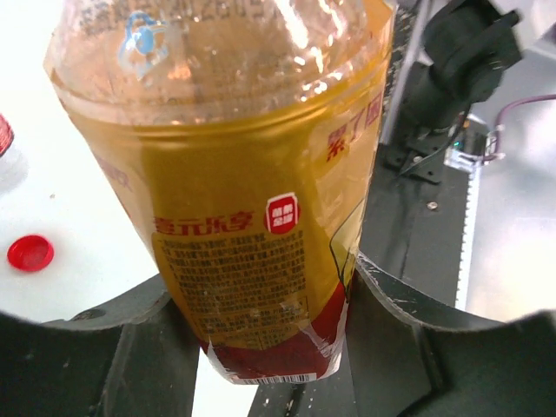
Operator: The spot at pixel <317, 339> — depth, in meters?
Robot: 0.110 m.
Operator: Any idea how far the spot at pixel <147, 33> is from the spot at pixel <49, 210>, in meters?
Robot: 0.329 m.
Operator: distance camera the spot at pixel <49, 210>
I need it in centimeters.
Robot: 31.6 cm.
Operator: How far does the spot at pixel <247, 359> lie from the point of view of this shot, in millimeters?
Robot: 109 mm.
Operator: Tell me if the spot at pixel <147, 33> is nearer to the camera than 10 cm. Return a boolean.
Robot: True
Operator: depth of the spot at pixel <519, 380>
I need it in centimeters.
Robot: 4.1 cm.
